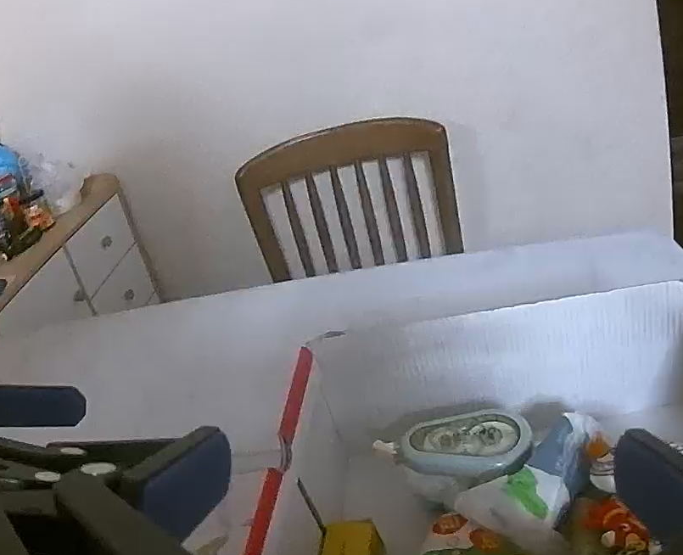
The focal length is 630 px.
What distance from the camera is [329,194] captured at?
141.6 cm

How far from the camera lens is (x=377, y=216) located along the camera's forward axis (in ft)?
4.665

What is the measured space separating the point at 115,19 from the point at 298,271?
0.727 metres

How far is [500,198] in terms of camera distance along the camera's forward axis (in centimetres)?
141.9

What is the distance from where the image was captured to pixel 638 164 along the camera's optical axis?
1352 mm

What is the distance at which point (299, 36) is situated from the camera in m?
1.286

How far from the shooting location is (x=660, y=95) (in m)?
1.268

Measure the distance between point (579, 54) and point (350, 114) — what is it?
0.521 meters

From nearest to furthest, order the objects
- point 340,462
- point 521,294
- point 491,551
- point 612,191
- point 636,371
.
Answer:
point 491,551 < point 636,371 < point 340,462 < point 521,294 < point 612,191

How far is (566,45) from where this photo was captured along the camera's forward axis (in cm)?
124.1

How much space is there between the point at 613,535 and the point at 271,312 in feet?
1.661

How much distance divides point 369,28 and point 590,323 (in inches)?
40.70

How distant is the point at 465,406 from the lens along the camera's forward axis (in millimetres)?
449

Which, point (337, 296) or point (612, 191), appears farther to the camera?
point (612, 191)

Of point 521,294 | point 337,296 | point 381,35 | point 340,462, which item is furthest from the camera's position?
point 381,35

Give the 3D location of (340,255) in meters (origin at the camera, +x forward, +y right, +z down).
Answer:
(1.471, -0.002, -0.052)

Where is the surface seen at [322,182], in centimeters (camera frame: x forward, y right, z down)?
(140.5, -4.4, -21.1)

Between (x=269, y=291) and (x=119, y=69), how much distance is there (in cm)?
86.4

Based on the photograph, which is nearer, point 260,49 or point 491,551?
point 491,551

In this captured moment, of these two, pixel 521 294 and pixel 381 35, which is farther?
pixel 381 35

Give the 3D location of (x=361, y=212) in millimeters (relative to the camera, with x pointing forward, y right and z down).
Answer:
(1425, 43, -146)

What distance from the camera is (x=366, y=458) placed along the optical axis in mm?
476

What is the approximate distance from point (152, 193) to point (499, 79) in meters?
0.846
